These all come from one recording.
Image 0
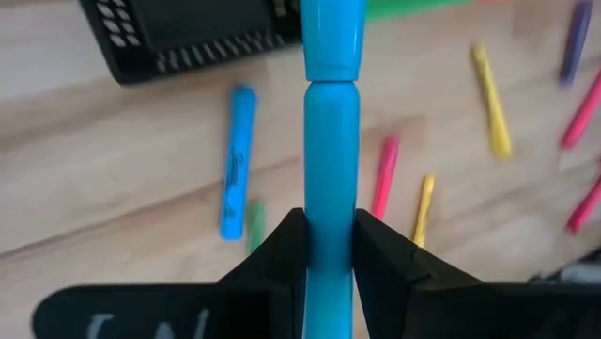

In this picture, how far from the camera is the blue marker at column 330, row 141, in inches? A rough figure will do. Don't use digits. Three inches.
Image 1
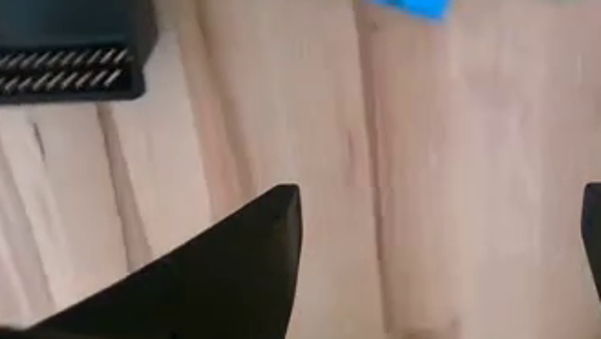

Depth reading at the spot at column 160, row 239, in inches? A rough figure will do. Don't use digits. Fifteen inches.
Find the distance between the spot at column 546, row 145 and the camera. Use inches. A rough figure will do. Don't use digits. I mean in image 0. Fifteen inches.
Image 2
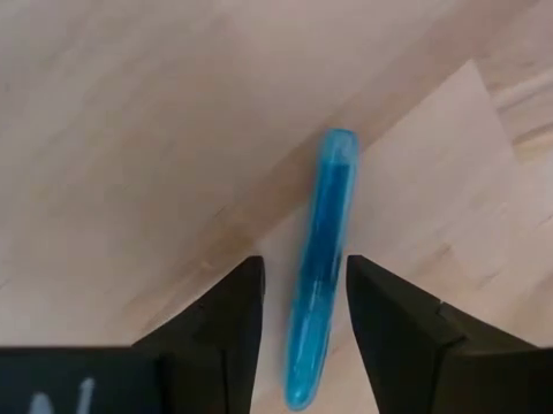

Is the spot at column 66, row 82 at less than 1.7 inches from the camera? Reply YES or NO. NO.
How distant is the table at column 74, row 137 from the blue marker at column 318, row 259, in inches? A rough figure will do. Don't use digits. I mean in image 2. Three inches.
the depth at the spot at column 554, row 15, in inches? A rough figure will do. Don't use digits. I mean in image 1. Eleven inches.
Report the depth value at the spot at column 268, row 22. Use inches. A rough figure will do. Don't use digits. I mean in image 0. Eight inches.
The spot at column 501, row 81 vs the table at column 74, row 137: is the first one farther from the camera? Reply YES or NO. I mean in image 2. YES.
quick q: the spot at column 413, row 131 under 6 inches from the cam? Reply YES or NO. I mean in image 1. NO.
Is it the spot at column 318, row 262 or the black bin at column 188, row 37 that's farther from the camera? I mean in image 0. The black bin at column 188, row 37.
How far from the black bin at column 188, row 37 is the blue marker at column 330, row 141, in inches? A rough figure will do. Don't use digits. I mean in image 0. Six inches.
